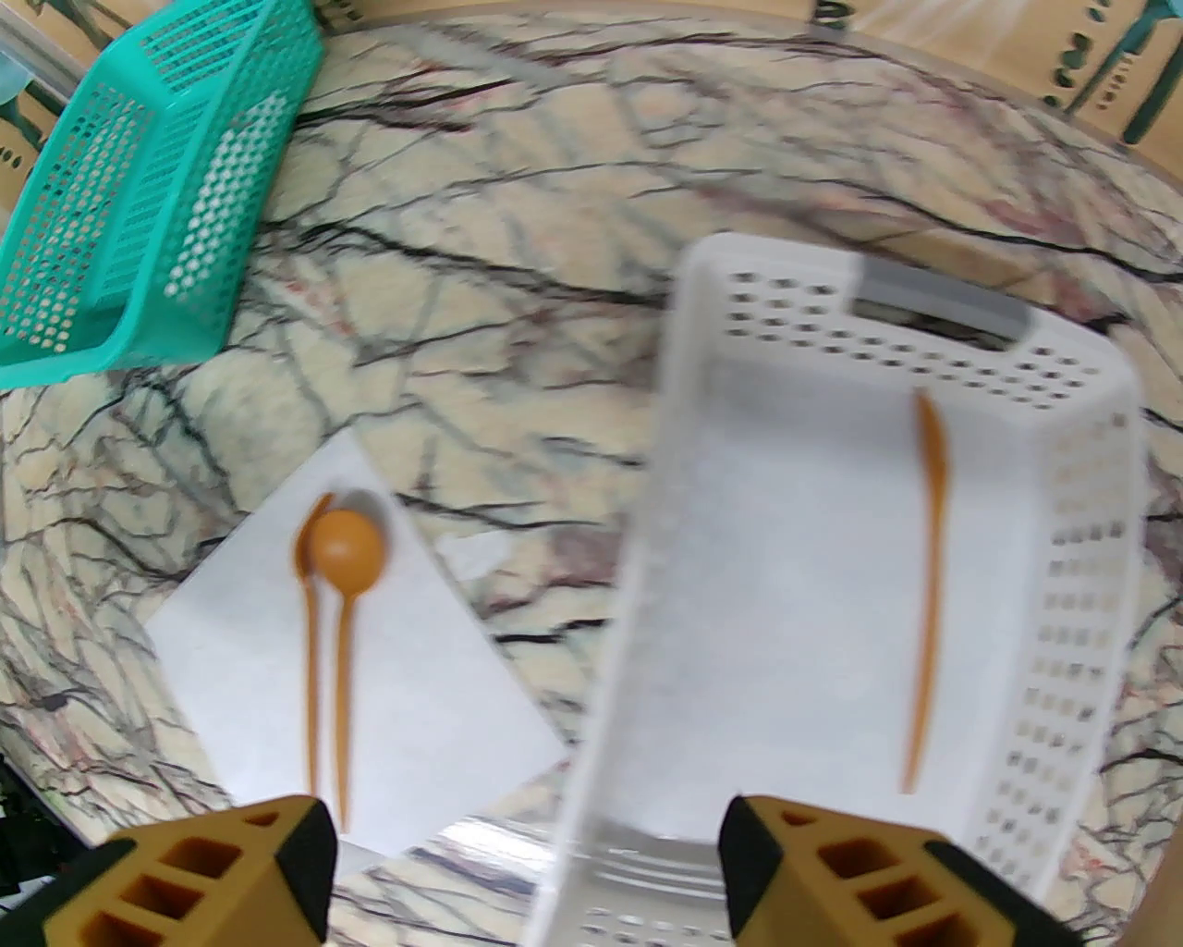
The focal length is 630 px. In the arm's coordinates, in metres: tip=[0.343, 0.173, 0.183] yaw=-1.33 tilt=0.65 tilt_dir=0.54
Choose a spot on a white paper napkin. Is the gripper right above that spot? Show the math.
White paper napkin: at (449, 734)
Where the gripper would land: (612, 679)
Error right in the image ≈ -0.085 m
Error up in the image ≈ -0.046 m
Image right, in the arm's axes = (cos(yaw), sin(yaw)) = (cos(-1.33), sin(-1.33)) = (0.238, -0.971)
Image up, in the arm's axes = (-sin(yaw), cos(yaw)) = (0.971, 0.238)
Move = error right × image right + error up × image up = -0.085 × (0.238, -0.971) + (-0.046) × (0.971, 0.238) = (-0.065, 0.072) m
New position = tip + move = (0.343, 0.173) + (-0.065, 0.072) = (0.278, 0.245) m
Distance to move = √((-0.065)² + 0.072²) = 0.097 m
Lined up (within 0.02 m)? 0.097 ≥ 0.02, so no
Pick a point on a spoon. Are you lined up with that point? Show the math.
Spoon: at (347, 540)
Where the gripper would land: (612, 679)
Error right in the image ≈ -0.130 m
Error up in the image ≈ 0.048 m
Image right, in the arm's axes = (cos(yaw), sin(yaw)) = (cos(-1.33), sin(-1.33)) = (0.238, -0.971)
Image up, in the arm's axes = (-sin(yaw), cos(yaw)) = (0.971, 0.238)
Move = error right × image right + error up × image up = -0.130 × (0.238, -0.971) + 0.048 × (0.971, 0.238) = (0.016, 0.138) m
New position = tip + move = (0.343, 0.173) + (0.016, 0.138) = (0.359, 0.311) m
Distance to move = √(0.016² + 0.138²) = 0.139 m
Lined up (within 0.02 m)? 0.139 ≥ 0.02, so no
